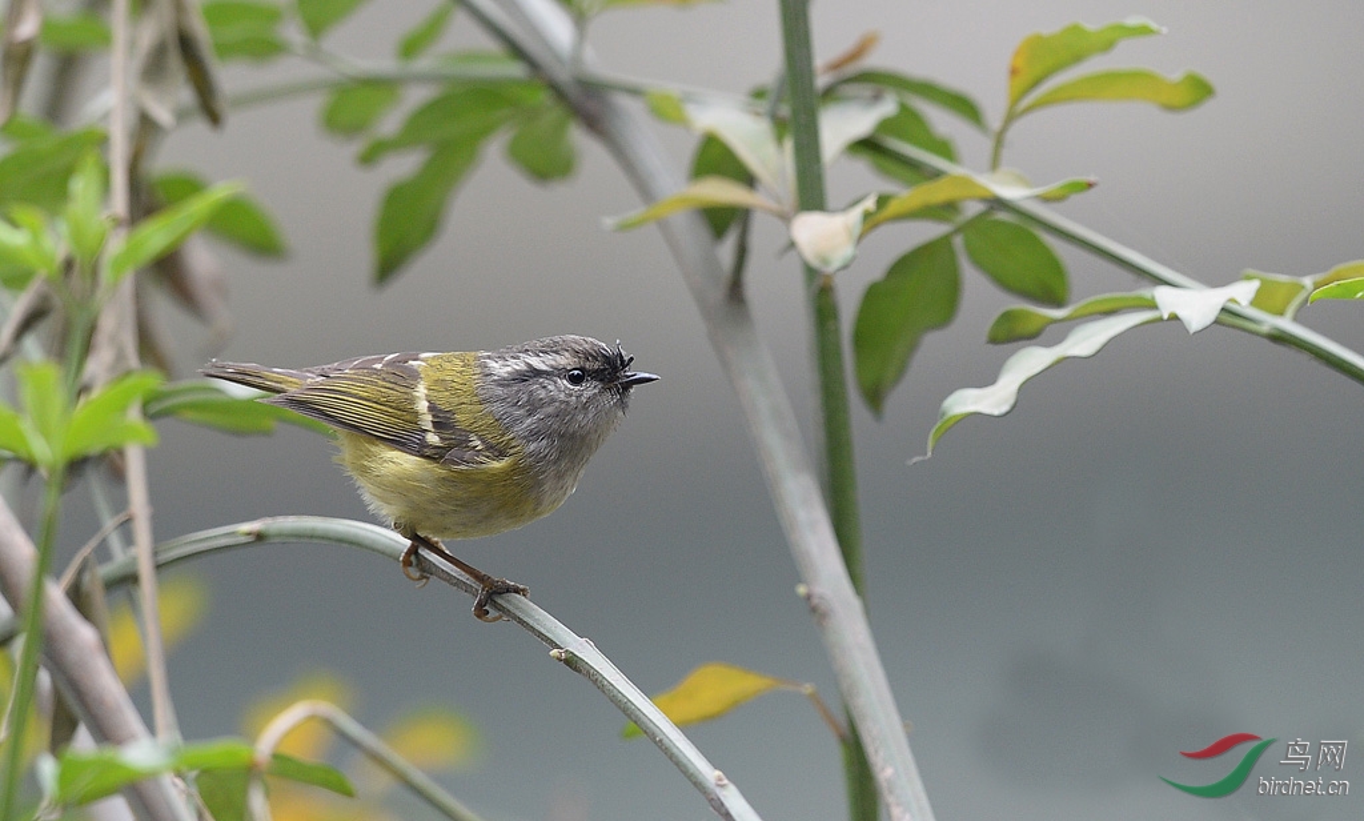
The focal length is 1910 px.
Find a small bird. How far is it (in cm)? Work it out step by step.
Location: (460, 433)
Edges: (207, 372), (612, 429)
Size in the image = sqrt((612 - 207)**2 + (429 - 372)**2) = 409 px
Real size ~ 8.5 cm
Distance from the camera = focal length * real size / size in the image = 1910 * 8.5 / 409 = 39.7 cm
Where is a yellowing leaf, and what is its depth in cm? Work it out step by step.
Location: (969, 191)
Edges: (862, 224), (1091, 180)
Size in the image = sqrt((1091 - 862)**2 + (224 - 180)**2) = 233 px
Real size ~ 4.2 cm
Distance from the camera = focal length * real size / size in the image = 1910 * 4.2 / 233 = 34.4 cm
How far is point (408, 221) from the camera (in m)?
0.44
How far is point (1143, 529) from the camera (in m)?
0.44
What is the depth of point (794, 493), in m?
0.36
